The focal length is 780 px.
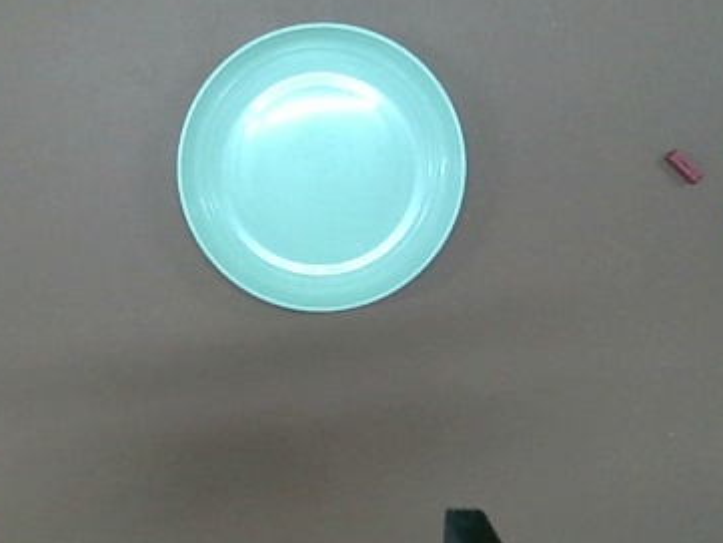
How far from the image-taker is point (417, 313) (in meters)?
0.575

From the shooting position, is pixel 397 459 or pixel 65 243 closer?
pixel 65 243

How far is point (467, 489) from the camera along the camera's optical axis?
0.594 meters

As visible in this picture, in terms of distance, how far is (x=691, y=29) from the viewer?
1.874ft

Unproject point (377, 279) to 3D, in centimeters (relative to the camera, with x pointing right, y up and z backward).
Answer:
(1.0, -0.5, -55.2)

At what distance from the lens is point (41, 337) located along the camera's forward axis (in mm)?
546

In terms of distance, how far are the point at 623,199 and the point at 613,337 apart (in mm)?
101

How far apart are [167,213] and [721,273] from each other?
404 millimetres

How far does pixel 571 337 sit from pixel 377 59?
246 mm

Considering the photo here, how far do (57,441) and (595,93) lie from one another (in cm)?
46.6

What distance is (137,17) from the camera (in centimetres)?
52.6

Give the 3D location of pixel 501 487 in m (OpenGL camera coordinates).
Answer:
(0.101, -0.159, -0.597)

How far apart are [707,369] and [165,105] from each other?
17.28 inches

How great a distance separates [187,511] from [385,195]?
27.5cm

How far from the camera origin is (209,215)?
532 mm

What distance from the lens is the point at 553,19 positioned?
55.9 centimetres

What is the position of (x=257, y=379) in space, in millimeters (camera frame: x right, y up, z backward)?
(-77, -79, -567)

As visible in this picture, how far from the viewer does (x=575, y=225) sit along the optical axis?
580 millimetres

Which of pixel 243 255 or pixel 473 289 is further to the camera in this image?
pixel 473 289

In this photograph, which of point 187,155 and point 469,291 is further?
point 469,291

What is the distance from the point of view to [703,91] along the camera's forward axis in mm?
578
